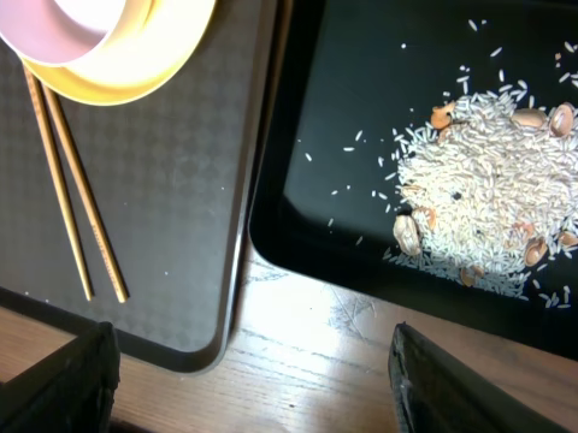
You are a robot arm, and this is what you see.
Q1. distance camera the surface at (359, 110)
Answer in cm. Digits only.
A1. 25.1

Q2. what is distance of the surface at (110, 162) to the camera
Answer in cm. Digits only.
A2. 30.0

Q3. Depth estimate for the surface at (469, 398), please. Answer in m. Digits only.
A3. 0.068

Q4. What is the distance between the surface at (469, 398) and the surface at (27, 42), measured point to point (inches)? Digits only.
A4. 12.4

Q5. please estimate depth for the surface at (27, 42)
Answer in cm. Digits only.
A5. 24.9

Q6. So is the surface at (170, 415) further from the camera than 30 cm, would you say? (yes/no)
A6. Yes.

